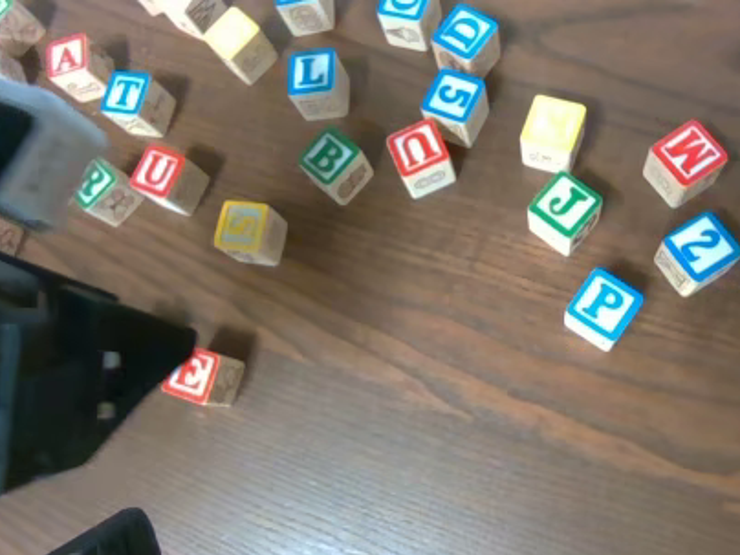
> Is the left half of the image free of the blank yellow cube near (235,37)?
no
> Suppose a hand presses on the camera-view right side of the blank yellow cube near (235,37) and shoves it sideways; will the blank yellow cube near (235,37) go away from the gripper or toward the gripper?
away from the gripper
